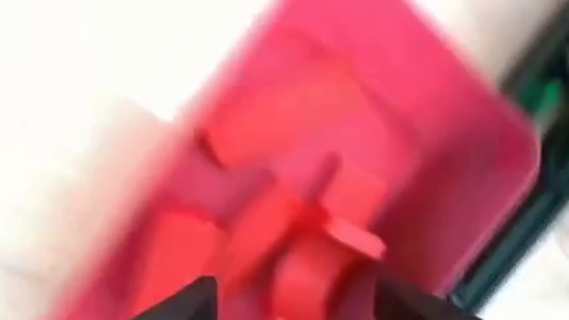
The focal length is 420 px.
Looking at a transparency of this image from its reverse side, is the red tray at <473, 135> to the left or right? left
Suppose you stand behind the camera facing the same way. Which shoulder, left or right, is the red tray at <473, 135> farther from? left
